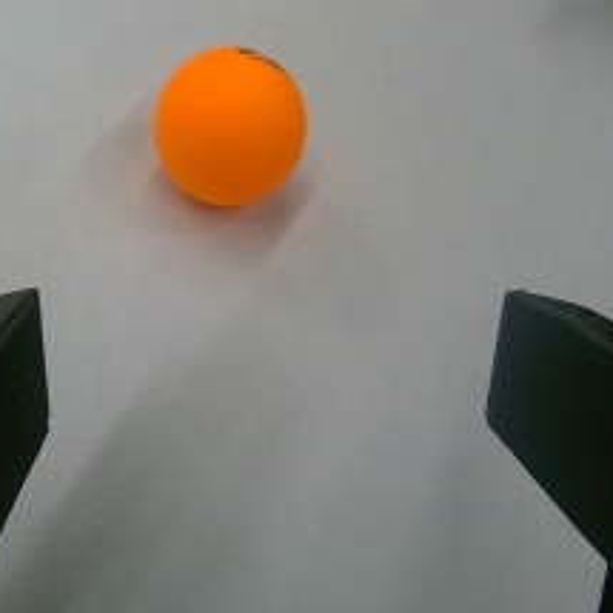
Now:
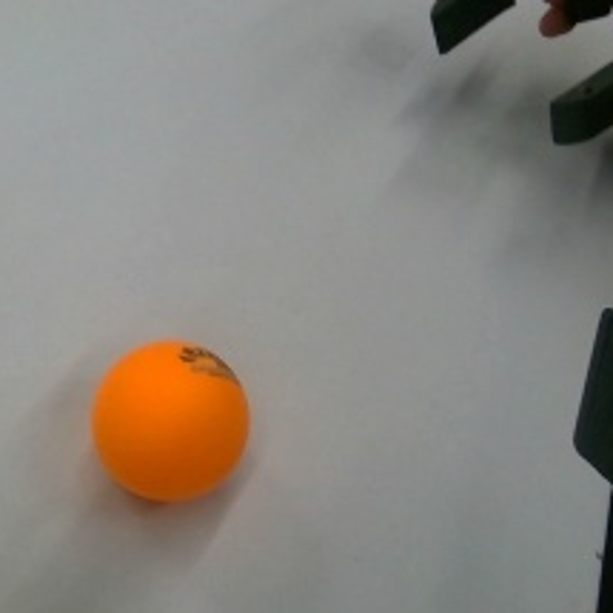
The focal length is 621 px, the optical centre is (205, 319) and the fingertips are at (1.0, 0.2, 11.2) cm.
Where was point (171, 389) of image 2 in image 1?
[231, 84]
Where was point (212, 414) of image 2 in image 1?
[272, 108]
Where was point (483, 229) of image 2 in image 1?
[532, 0]
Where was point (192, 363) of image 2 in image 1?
[249, 56]
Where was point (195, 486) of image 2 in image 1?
[261, 186]
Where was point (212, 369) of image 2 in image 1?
[268, 62]
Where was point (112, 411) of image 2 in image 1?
[176, 119]
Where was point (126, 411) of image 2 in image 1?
[190, 115]
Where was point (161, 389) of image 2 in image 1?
[221, 85]
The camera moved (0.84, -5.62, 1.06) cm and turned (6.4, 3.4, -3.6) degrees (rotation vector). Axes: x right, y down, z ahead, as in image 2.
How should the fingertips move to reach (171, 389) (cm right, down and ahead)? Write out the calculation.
In image 1: (231, 84)
Lens distortion: small
With the camera's turn undone = (231, 84) rotated by (-6.4, -3.4, 3.6) degrees = (206, 161)
Shift in y = 161 - 389 = -228 px
Pixels from centre = 161 - 319 = -158 px
Depth = (focal length * move down - pixels from centre * move ahead) / shift = (621 * (-5.62) - (-158) * 1.06) / (-228) = (-3490.02 - (-167.48)) / (-228) = -3322.54 / (-228) = 14.6 cm
Right of the camera = (x - centre x) * depth / focal length = (171 - 205) * 14.6 / 621 = -0.8 cm
Down from the camera = (y - centre y) * depth / focal length = (389 - 319) * 14.6 / 621 = 1.6 cm
Offset = (right, down, depth) - fingertips = (-0.8, 1.6, 14.6) - (1.0, 0.2, 11.2) = (-1.8, 1.4, 3.4) cm
Between the fingers? no
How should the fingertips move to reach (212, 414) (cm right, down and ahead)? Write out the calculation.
In image 1: (272, 108)
Lens distortion: small
With the camera's turn undone = (272, 108) rotated by (-6.4, -3.4, 3.6) degrees = (244, 187)
Shift in y = 187 - 414 = -227 px
Pixels from centre = 187 - 319 = -132 px
Depth = (focal length * move down - pixels from centre * move ahead) / shift = (621 * (-5.62) - (-132) * 1.06) / (-227) = (-3490.02 - (-139.92)) / (-227) = -3350.1 / (-227) = 14.8 cm
Right of the camera = (x - centre x) * depth / focal length = (212 - 205) * 14.8 / 621 = 0.2 cm
Down from the camera = (y - centre y) * depth / focal length = (414 - 319) * 14.8 / 621 = 2.3 cm
Offset = (right, down, depth) - fingertips = (0.2, 2.3, 14.8) - (1.0, 0.2, 11.2) = (-0.8, 2.1, 3.6) cm
Between the fingers? no
